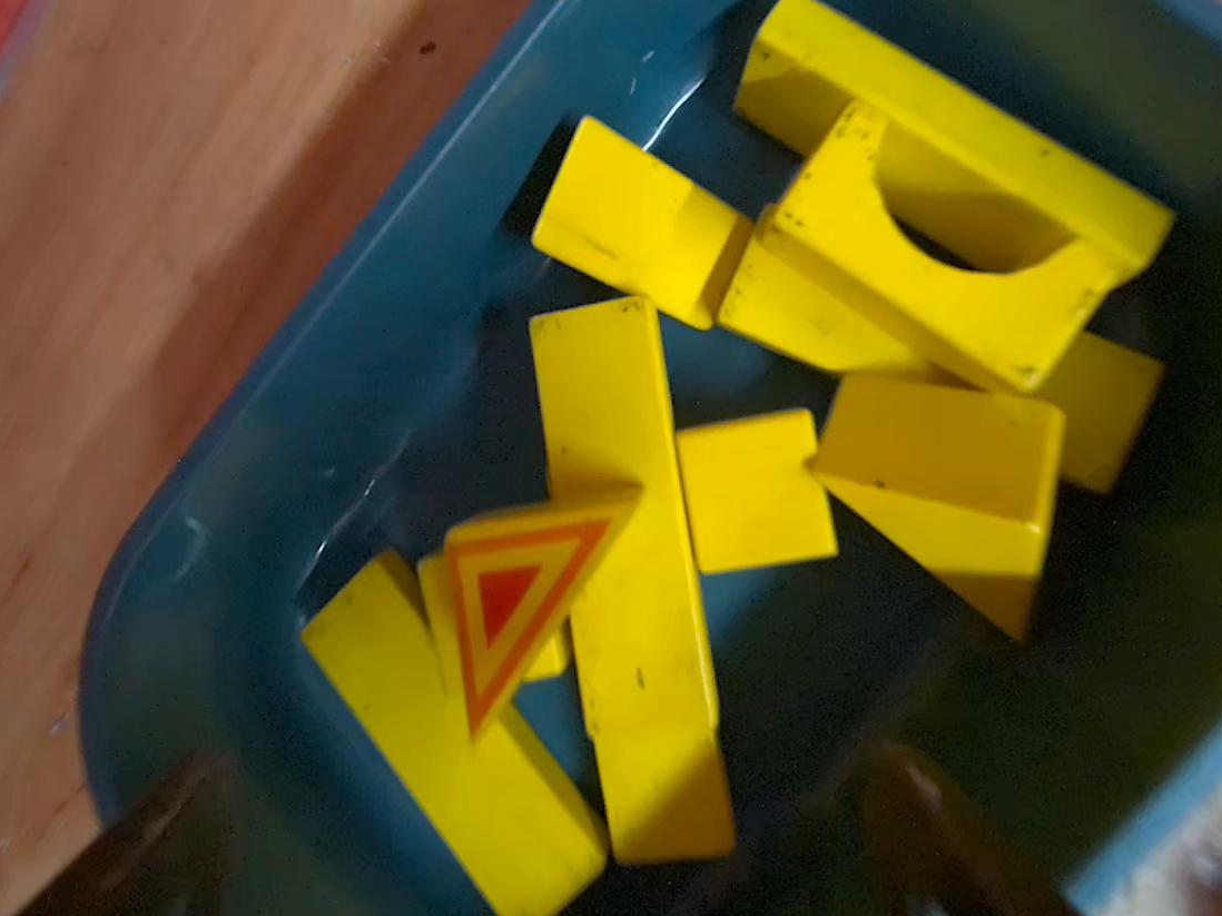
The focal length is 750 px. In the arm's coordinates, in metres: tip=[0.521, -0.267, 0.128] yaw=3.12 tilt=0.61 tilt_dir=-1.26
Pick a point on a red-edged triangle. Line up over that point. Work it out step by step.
Red-edged triangle: at (515, 606)
Where the gripper would land: (618, 641)
Error right in the image ~ -0.016 m
Error up in the image ~ 0.012 m
Image right, in the arm's axes = (cos(yaw), sin(yaw)) = (cos(3.12), sin(3.12)) = (-1.000, 0.022)
Image up, in the arm's axes = (-sin(yaw), cos(yaw)) = (-0.022, -1.000)
Move = error right * image right + error up * image up = -0.016 * (-1.000, 0.022) + 0.012 * (-0.022, -1.000) = (0.016, -0.012) m
Target = tip + move = (0.521, -0.267) + (0.016, -0.012) = (0.537, -0.279) m
Length of the move = sqrt(0.016**2 + (-0.012)**2) = 0.02000 m
Already lined up (within 0.02 m)? 0.02000 >= 0.02, so no
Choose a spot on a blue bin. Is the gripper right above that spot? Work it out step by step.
Blue bin: at (390, 202)
Where the gripper would land: (618, 641)
Error right in the image ~ -0.040 m
Error up in the image ~ 0.085 m
Image right, in the arm's axes = (cos(yaw), sin(yaw)) = (cos(3.12), sin(3.12)) = (-1.000, 0.022)
Image up, in the arm's axes = (-sin(yaw), cos(yaw)) = (-0.022, -1.000)
Move = error right * image right + error up * image up = -0.040 * (-1.000, 0.022) + 0.085 * (-0.022, -1.000) = (0.038, -0.086) m
Target = tip + move = (0.521, -0.267) + (0.038, -0.086) = (0.559, -0.353) m
Length of the move = sqrt(0.038**2 + (-0.086)**2) = 0.094 m
Lined up (within 0.02 m)? 0.094 >= 0.02, so no
